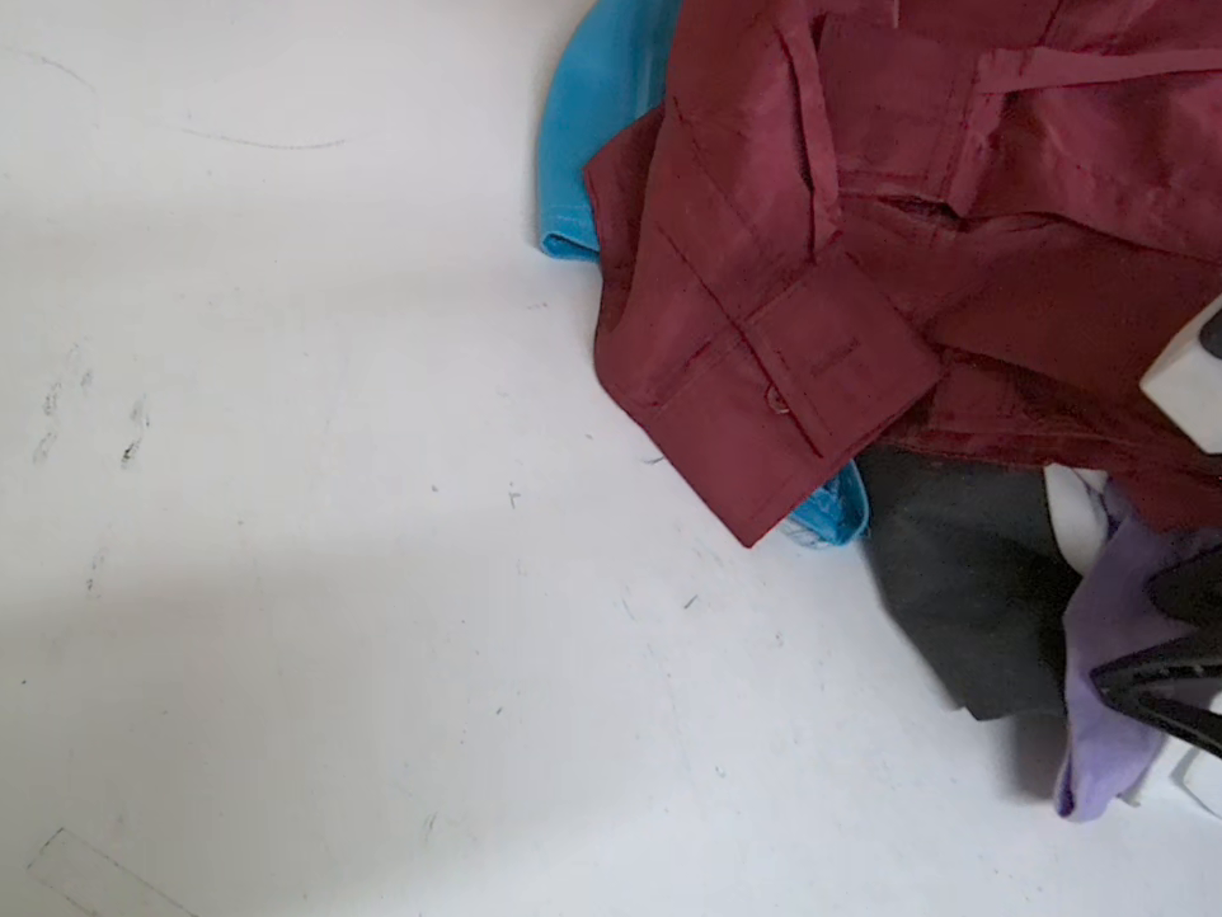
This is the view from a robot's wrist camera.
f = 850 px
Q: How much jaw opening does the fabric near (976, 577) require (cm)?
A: approximately 7.4 centimeters
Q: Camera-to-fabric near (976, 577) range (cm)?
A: approximately 32.0 centimeters
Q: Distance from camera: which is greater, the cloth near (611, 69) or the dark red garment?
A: the cloth
